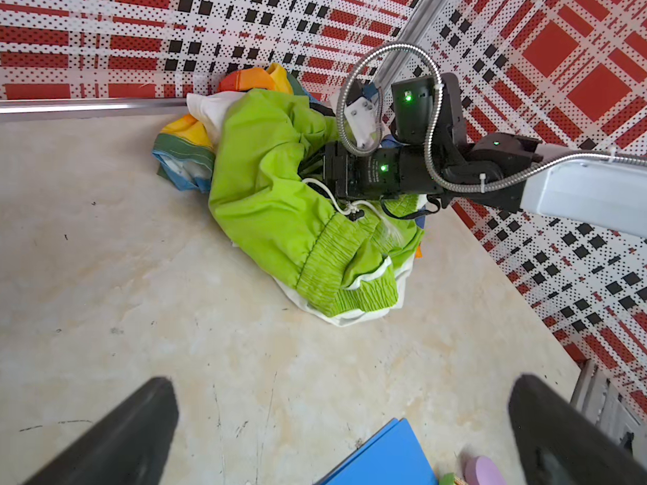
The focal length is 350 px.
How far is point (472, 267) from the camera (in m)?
0.702
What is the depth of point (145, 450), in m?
0.086
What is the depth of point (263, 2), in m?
0.571
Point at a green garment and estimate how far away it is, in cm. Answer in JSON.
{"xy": [316, 249], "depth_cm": 40.0}
